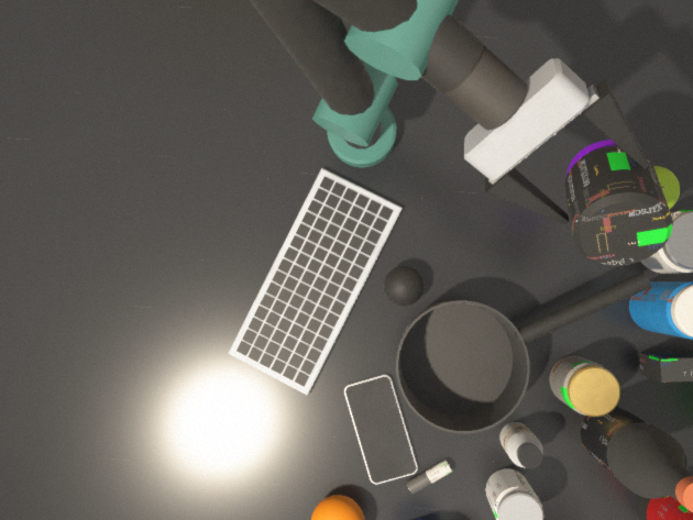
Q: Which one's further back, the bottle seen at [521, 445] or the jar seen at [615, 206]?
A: bottle
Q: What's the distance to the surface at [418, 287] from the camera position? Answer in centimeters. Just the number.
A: 89.3
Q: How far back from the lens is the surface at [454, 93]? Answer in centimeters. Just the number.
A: 58.6
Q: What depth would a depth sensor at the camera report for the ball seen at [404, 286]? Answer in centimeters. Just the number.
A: 88.6
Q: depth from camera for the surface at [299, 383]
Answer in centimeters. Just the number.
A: 93.2
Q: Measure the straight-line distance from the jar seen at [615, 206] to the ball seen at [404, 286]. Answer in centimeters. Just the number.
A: 34.1
